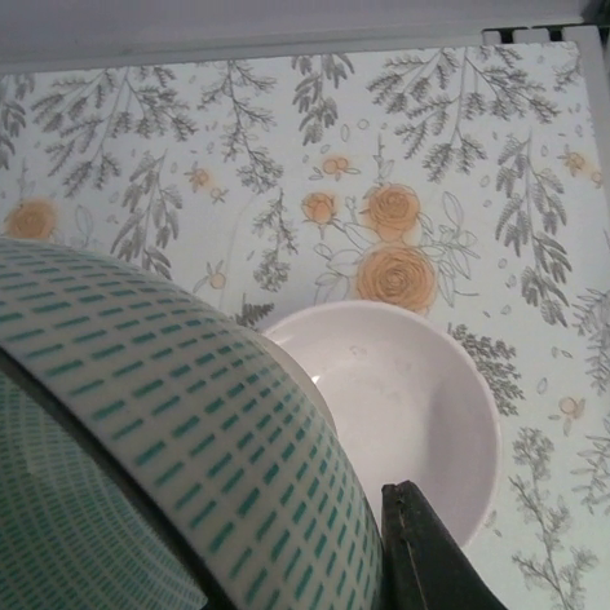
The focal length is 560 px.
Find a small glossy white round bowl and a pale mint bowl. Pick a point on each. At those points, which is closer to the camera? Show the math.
Small glossy white round bowl: at (399, 381), depth ≈ 25.6 cm
Pale mint bowl: at (69, 459), depth ≈ 12.8 cm
Comparison: 12.8 < 25.6
Closer to the camera: pale mint bowl
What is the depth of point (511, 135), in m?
0.31
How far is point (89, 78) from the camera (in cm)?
34.0
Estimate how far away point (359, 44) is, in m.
0.34
